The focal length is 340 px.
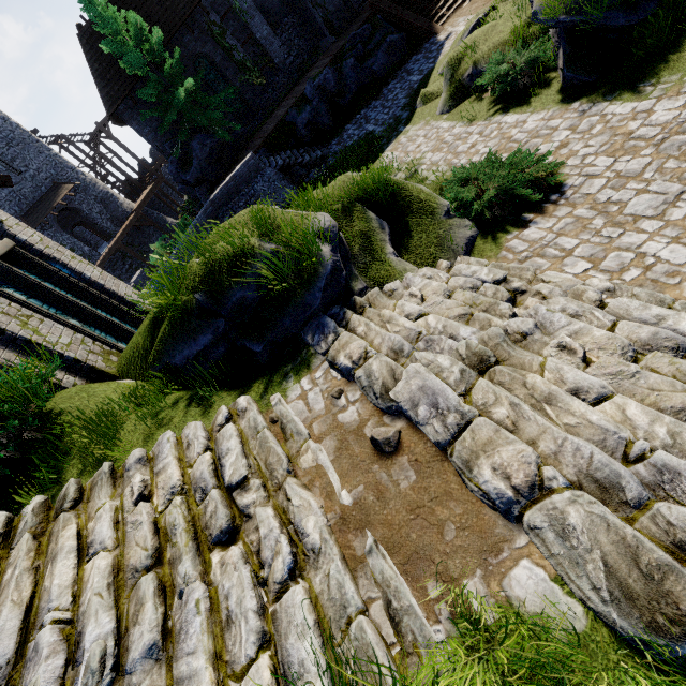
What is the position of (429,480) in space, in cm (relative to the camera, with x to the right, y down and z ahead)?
(76, 122, 304)

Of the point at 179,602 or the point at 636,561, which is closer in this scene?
the point at 636,561

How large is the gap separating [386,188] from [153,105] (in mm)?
21157

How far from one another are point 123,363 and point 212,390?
9.95 feet

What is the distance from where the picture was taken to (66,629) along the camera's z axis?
2863 mm

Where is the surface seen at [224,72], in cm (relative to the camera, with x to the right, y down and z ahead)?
(-724, -1655, 2097)

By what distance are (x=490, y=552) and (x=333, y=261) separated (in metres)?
4.29

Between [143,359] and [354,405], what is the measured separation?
16.7 feet

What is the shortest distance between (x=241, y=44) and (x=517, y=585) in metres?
27.8

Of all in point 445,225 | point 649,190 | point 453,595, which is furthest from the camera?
point 445,225

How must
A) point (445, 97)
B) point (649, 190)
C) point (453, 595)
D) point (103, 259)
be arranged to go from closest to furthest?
point (453, 595)
point (649, 190)
point (445, 97)
point (103, 259)

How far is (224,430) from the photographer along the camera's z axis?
4438 mm

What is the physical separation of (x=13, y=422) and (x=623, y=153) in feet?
33.0

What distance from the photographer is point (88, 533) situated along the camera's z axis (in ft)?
11.9

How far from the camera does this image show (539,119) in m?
7.86

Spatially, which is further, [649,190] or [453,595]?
[649,190]

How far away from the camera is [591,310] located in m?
4.01

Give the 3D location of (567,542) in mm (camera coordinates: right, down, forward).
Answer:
(1456, 1297, 2225)

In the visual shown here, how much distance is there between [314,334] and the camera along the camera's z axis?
17.0 ft

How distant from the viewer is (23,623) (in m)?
2.94

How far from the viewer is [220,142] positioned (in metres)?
19.8

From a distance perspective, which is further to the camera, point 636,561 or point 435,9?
point 435,9

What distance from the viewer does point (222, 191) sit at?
16453 mm
